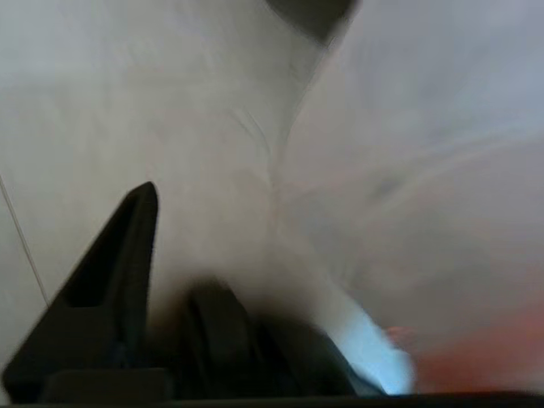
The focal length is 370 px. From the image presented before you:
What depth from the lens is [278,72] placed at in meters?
0.370

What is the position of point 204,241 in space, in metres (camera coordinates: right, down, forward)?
(-0.085, 0.047, 0.460)

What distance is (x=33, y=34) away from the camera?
279mm

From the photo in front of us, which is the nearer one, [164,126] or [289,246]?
[164,126]

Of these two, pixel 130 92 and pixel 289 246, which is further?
pixel 289 246

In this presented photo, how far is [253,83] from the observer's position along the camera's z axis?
0.367 metres

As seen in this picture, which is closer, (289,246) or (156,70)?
(156,70)

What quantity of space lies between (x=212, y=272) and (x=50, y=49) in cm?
31.7

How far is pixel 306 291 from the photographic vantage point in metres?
0.594

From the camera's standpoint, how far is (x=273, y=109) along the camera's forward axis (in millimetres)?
390

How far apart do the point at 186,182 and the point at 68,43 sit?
0.172 m

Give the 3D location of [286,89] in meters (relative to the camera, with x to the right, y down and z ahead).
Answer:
(0.014, -0.117, 0.384)

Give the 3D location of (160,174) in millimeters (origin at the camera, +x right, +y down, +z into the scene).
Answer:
(-120, -32, 386)

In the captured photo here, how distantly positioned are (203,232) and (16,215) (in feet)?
0.662

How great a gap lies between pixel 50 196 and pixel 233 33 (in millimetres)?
242

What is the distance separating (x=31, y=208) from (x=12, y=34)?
0.166 meters

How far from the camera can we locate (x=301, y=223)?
19.85 inches

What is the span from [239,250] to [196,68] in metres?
0.242

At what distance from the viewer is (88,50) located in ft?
0.981

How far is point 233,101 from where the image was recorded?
37.0cm

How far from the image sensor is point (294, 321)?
612mm
